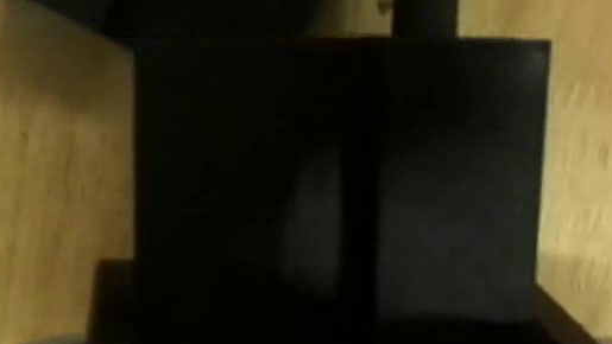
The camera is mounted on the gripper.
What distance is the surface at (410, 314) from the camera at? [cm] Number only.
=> 13.6
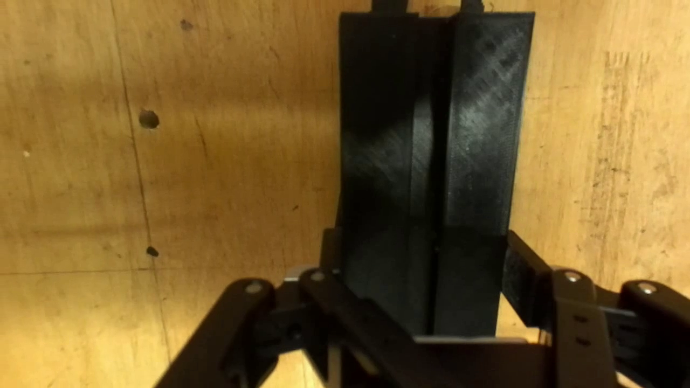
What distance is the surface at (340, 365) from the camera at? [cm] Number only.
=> 10.1
